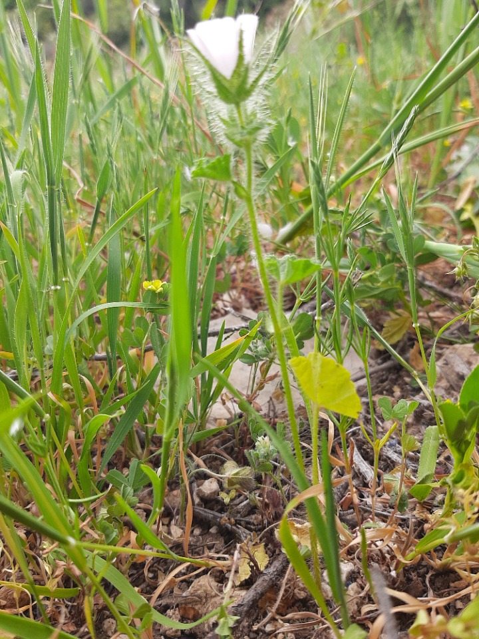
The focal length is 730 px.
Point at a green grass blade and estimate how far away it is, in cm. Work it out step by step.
Pixel: (77, 282)
Endpoints: (51, 388), (155, 188)
Apparent size = √((155 - 51)² + (388 - 188)²) = 225 px
Real size ≈ 8.5 cm
Distance from the camera = focal length × real size / apparent size = 730 × 8.5 / 225 = 27.6 cm
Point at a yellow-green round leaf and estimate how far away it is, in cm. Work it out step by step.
Pixel: (326, 383)
Endpoints: (293, 357), (359, 412)
Apparent size = √((359 - 293)² + (412 - 357)²) = 86 px
Real size ≈ 2.6 cm
Distance from the camera = focal length × real size / apparent size = 730 × 2.6 / 86 = 22.1 cm
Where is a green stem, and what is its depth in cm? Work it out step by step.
Pixel: (270, 301)
Endpoints: (238, 109), (302, 468)
Apparent size = √((302 - 238)² + (468 - 109)²) = 365 px
Real size ≈ 10.7 cm
Distance from the camera = focal length × real size / apparent size = 730 × 10.7 / 365 = 21.4 cm
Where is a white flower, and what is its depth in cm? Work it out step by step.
Pixel: (225, 41)
Endpoints: (197, 48), (255, 32)
Apparent size = √((255 - 197)² + (48 - 32)²) = 60 px
Real size ≈ 1.6 cm
Distance from the camera = focal length × real size / apparent size = 730 × 1.6 / 60 = 19.5 cm
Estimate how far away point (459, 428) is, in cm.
23.2
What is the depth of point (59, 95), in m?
0.278
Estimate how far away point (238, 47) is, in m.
0.197
